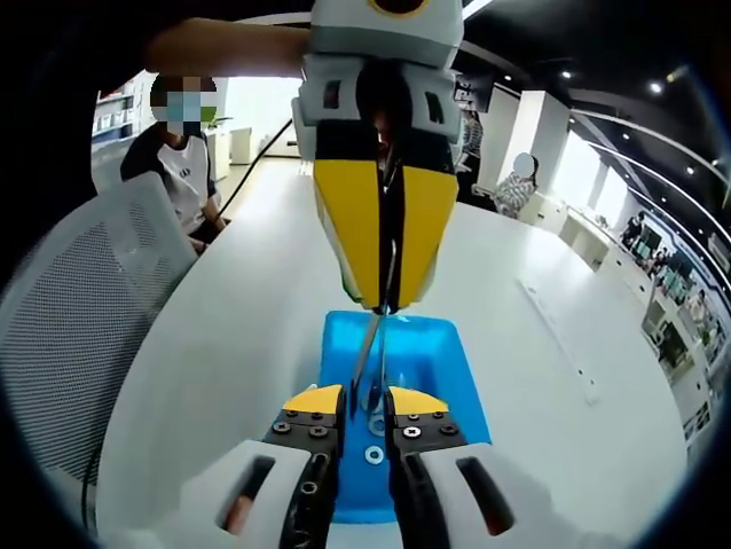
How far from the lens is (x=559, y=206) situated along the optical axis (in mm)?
2334

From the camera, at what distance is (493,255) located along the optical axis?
49.6cm

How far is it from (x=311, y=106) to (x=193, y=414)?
0.770 ft

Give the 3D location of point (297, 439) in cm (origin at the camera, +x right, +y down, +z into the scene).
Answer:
(-2.2, 5.2, 6.2)

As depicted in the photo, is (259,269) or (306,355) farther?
(259,269)

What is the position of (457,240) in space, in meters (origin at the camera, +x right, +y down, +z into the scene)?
(0.208, -0.078, 0.516)

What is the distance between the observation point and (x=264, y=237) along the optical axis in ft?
1.252

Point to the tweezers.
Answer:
(366, 350)

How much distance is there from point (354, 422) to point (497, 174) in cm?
473.6

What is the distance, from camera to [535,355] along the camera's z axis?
0.267 m

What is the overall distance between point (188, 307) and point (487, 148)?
4.609 metres

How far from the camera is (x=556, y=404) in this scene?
0.659 feet

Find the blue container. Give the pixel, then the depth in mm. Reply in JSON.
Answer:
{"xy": [440, 343], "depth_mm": 225}

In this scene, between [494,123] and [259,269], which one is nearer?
[259,269]

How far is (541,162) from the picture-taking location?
3.052 meters

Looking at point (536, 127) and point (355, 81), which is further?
point (536, 127)

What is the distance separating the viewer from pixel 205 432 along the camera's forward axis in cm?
13.4

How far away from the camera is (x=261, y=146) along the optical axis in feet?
12.373

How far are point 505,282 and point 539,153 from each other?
4270 mm
